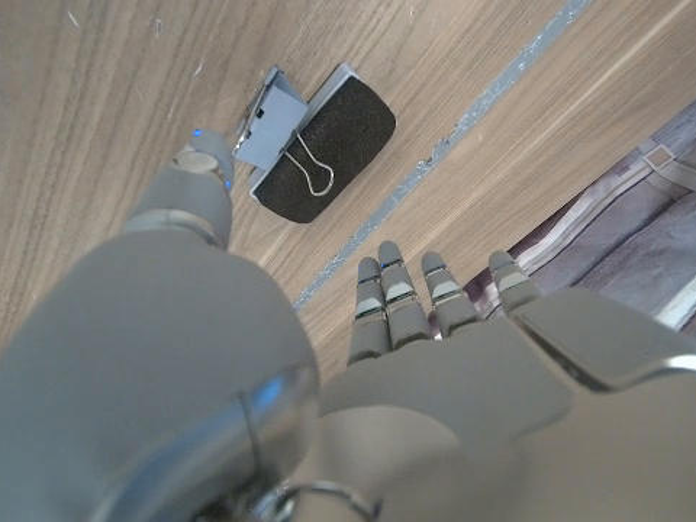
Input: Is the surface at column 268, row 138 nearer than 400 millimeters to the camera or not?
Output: Yes
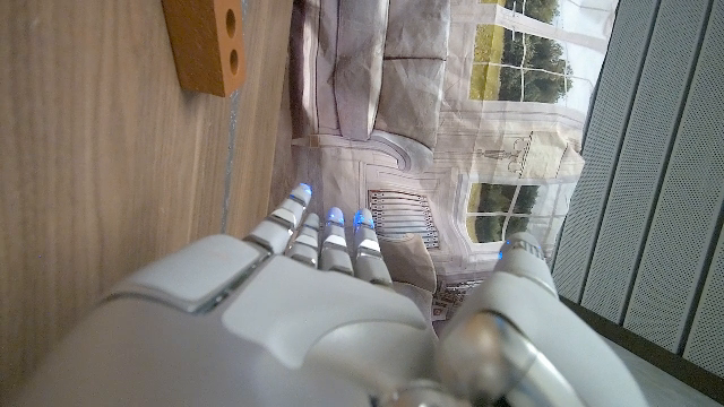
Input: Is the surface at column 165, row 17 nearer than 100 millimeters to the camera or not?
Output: No
